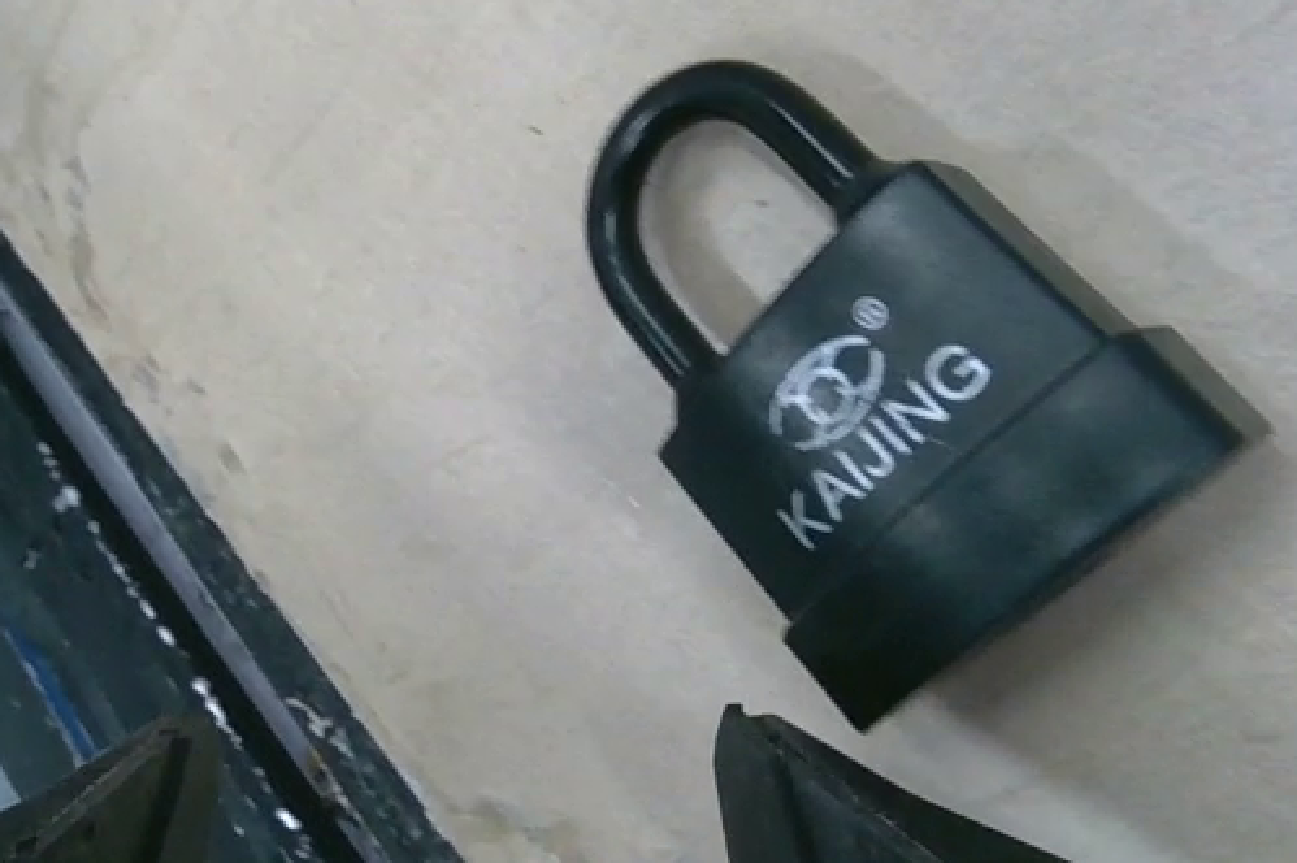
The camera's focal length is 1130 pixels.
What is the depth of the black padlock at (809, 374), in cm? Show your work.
True size: about 5.3 cm
Edge pixels: (676, 476), (1015, 218)
Size in the image = sqrt((1015 - 676)^2 + (476 - 218)^2) = 426 px
Distance from the camera = focal length * true size / size in the image = 1130 * 5.3 / 426 = 14.1 cm
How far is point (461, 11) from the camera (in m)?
0.193
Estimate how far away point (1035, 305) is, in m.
0.121
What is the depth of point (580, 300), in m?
0.188
